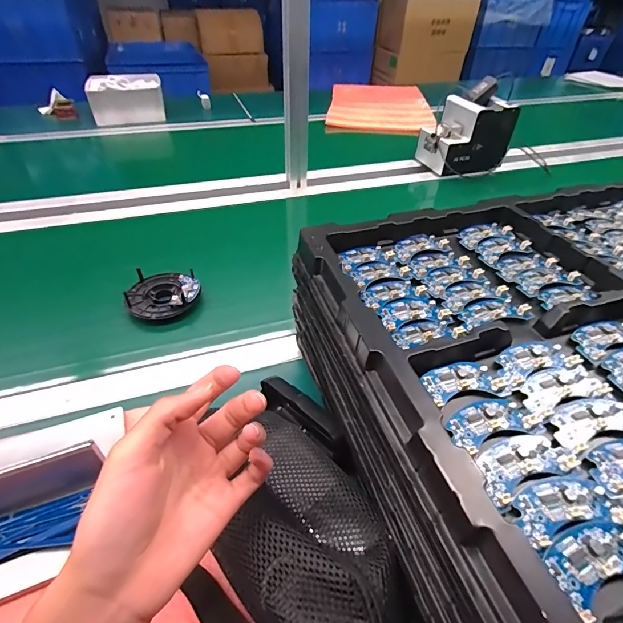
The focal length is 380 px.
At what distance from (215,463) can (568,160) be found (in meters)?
1.205

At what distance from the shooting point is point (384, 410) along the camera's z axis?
0.259 m

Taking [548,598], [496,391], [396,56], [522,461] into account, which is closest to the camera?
[548,598]

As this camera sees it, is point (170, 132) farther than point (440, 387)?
Yes

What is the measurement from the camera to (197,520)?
20.7 centimetres

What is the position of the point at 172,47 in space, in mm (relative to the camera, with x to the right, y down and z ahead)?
(-838, -1589, 2270)

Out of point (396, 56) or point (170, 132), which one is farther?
point (396, 56)

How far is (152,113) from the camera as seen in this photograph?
1.124 metres

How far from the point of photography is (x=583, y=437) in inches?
9.43

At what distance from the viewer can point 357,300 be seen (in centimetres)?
30.4

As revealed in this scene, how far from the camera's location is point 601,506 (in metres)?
0.208

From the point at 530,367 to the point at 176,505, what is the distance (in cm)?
25.5

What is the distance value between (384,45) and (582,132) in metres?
1.446

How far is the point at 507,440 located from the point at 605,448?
5.8 cm

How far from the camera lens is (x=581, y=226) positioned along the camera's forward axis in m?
0.435

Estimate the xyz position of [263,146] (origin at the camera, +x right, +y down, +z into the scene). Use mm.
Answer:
(-161, -550, 1262)

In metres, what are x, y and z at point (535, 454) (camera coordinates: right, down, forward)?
(0.137, 0.088, 0.231)

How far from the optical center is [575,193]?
1.516 ft

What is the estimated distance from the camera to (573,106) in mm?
1450

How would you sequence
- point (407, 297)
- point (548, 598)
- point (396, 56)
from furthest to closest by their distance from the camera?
point (396, 56) → point (407, 297) → point (548, 598)

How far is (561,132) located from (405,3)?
4.402 ft

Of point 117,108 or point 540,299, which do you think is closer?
point 540,299

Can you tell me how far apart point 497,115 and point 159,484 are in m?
0.956
